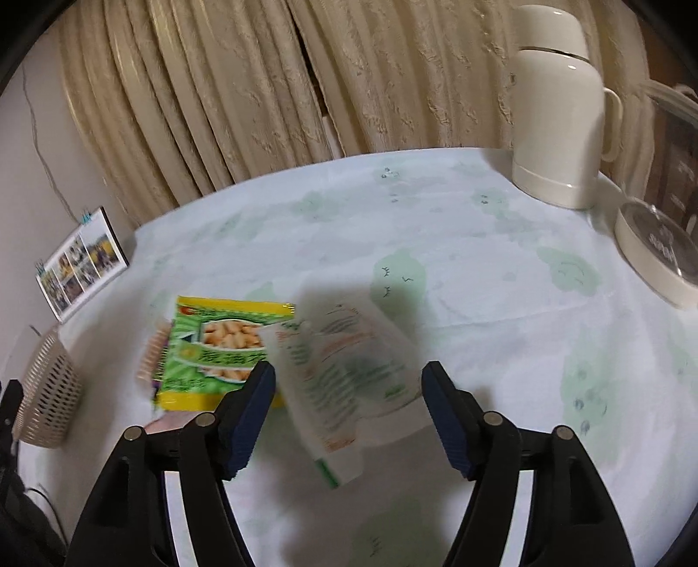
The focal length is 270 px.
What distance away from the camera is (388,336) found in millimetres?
166

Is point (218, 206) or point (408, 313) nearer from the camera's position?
point (408, 313)

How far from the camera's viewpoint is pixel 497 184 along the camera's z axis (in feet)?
0.918

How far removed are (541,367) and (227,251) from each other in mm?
336

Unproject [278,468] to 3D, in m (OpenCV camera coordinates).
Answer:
(-0.039, 0.096, 0.123)

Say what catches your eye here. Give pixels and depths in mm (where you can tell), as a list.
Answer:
- green-and-yellow snack bag [218, 353]: 140 mm
- white pouch [349, 375]: 138 mm
- table [458, 244]: 218 mm
- cream thermos jug [561, 114]
- clear-lidded round container [655, 249]

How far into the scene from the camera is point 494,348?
0.473 feet

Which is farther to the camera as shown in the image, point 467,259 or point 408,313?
point 467,259

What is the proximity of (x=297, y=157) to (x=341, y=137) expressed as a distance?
0.151 m

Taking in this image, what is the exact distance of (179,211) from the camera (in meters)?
0.420

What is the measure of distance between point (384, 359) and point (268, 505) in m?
0.108

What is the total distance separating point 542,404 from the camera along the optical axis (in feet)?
0.362

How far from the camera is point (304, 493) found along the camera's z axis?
11.1 centimetres

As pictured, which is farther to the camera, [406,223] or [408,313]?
[406,223]

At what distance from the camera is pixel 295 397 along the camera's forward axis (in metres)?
0.131

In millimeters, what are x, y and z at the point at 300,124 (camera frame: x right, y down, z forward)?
(-139, -505, 662)

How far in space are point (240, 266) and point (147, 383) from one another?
15.8 centimetres

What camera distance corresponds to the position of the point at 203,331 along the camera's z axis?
14.9 centimetres
